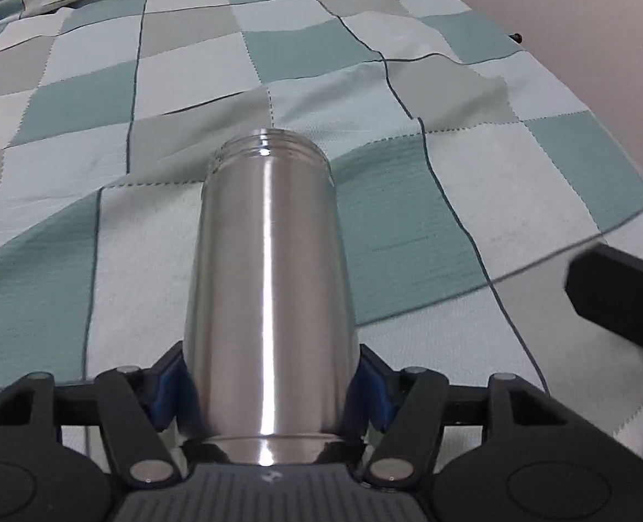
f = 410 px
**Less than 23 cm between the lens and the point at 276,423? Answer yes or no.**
yes

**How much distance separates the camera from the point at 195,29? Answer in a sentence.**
In this image, the depth of the point at 195,29 is roughly 35.0 cm.

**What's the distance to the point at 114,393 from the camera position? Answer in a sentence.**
The range from the camera to the point at 114,393 is 8.0 cm.

